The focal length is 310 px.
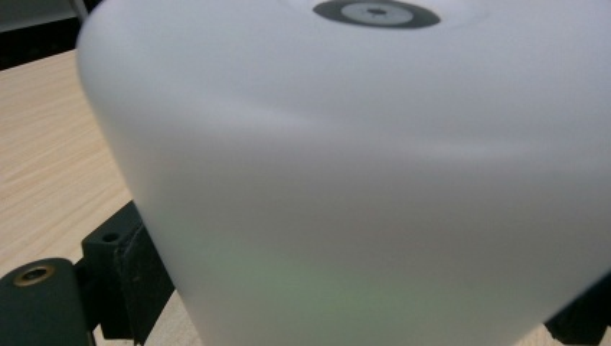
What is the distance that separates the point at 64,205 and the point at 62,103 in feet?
0.417

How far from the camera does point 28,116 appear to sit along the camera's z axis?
0.777 feet

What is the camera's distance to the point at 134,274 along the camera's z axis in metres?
0.073

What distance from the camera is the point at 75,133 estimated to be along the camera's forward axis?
0.728 ft

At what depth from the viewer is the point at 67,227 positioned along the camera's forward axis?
0.529 feet

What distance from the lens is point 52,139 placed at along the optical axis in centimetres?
21.6

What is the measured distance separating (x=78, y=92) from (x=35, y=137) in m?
0.066

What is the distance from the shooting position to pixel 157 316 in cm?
8.4

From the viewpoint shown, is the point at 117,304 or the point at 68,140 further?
the point at 68,140

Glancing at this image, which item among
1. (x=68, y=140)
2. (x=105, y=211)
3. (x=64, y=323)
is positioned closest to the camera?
(x=64, y=323)

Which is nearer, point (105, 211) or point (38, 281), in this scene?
point (38, 281)

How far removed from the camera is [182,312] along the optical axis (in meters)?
0.131

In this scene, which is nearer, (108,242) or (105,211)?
(108,242)

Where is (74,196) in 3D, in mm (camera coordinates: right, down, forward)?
(-131, 14, 177)

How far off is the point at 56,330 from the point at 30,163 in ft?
0.648

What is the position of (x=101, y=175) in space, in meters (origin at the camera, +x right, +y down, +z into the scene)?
(-0.125, 0.002, 0.191)

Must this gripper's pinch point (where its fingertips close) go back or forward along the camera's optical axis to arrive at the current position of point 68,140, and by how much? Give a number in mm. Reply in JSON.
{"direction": "forward", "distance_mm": 104}

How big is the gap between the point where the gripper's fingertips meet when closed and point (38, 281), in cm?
8.3

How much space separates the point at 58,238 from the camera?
156 mm

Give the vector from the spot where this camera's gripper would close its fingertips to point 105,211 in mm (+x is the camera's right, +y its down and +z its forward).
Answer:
(-119, 15, 58)

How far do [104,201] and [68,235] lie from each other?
25 mm

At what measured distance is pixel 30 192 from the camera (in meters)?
0.178

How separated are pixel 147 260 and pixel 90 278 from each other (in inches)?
0.48

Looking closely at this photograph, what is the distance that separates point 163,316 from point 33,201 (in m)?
0.111

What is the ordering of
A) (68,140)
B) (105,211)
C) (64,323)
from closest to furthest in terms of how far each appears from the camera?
(64,323) < (105,211) < (68,140)

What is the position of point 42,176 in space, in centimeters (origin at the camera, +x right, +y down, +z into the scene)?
(-15.9, 0.3, 18.8)
